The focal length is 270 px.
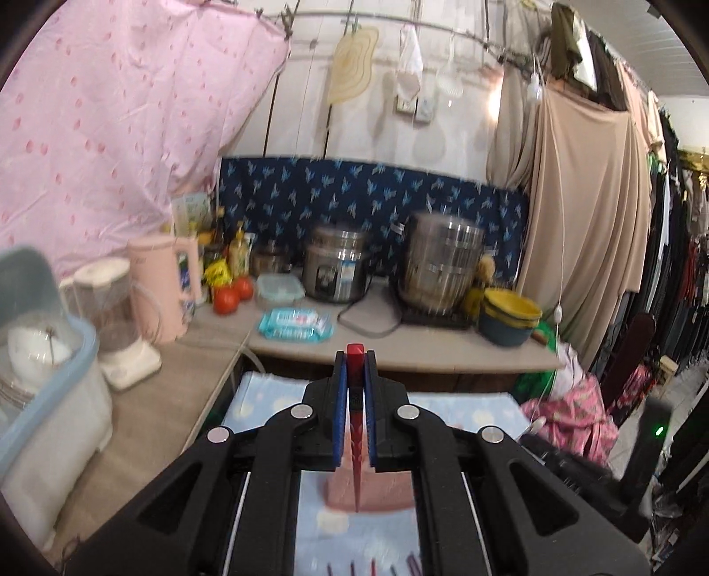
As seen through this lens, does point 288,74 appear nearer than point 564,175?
No

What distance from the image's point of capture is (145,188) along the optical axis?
1.922 ft

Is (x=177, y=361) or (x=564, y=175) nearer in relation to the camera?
(x=177, y=361)

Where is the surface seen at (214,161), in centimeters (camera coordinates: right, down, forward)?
(-58.0, -52.1, 93.2)

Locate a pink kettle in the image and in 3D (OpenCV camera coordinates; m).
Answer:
[166,293], at (-0.434, 0.012, 0.520)

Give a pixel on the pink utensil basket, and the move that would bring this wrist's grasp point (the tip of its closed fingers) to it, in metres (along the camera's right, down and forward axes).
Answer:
(341, 492), offset (-0.018, 0.242, 0.162)

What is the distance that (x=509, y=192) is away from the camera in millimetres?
1089

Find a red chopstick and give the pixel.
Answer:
[356,443]

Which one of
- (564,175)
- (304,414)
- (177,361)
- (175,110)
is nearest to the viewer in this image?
(304,414)

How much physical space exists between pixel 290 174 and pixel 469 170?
856mm

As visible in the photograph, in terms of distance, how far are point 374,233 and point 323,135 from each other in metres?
0.522

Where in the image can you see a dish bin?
(44, 399)

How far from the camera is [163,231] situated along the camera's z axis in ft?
2.522

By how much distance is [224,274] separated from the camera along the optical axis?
0.912 metres

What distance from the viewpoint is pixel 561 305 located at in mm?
1143

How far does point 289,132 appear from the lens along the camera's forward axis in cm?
109.7

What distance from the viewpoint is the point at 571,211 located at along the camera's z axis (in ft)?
3.121

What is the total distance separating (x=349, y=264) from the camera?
92.3cm

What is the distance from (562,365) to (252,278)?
1.253m

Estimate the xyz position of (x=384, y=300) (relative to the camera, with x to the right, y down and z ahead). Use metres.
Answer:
(0.118, 0.050, 1.085)

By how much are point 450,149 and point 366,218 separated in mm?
559
